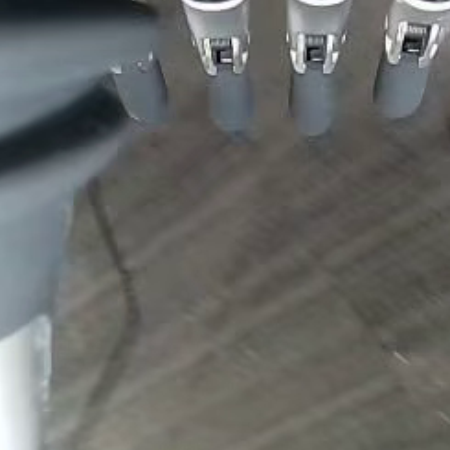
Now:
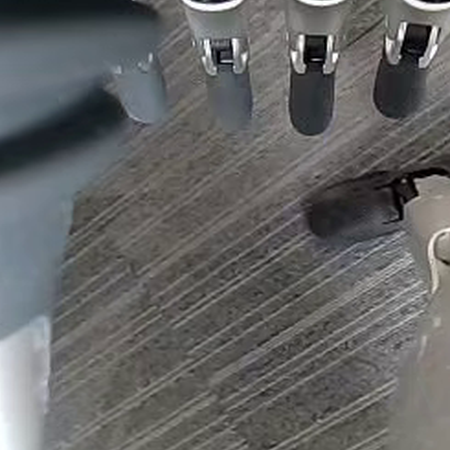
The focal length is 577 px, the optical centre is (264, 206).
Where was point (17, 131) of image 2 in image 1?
on the gripper
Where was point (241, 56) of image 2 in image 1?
on the gripper
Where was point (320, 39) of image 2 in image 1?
on the gripper
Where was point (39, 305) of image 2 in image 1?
on the gripper
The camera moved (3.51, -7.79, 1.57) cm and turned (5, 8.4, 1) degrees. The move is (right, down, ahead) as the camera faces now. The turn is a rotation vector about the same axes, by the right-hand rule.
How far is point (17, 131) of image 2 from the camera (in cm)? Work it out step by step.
In image 1: it moves with the camera, so can't triangulate
Depth by eye ≈ 5.0 cm
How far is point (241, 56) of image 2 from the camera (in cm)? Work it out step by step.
In image 1: it moves with the camera, so can't triangulate
Depth by eye ≈ 16.8 cm
